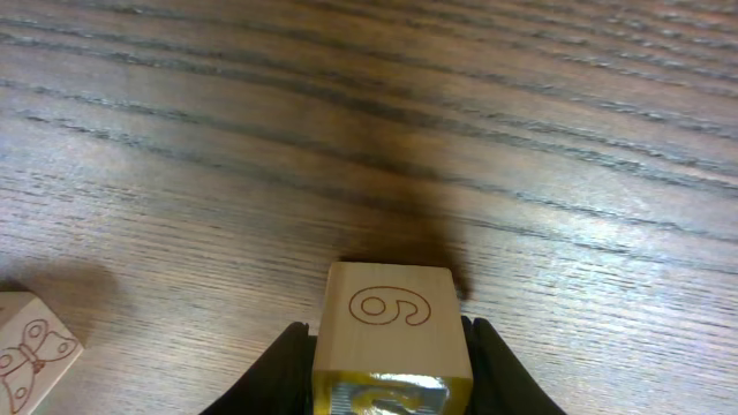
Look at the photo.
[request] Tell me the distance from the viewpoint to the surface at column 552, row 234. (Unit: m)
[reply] About 0.086m from the camera.
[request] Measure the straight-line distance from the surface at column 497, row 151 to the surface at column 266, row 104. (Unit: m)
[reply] About 0.048m apart.
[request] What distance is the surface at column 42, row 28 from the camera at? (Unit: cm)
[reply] Approximately 7.2cm.
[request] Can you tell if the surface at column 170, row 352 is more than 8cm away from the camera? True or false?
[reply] true
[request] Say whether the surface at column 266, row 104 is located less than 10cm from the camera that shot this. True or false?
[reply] true
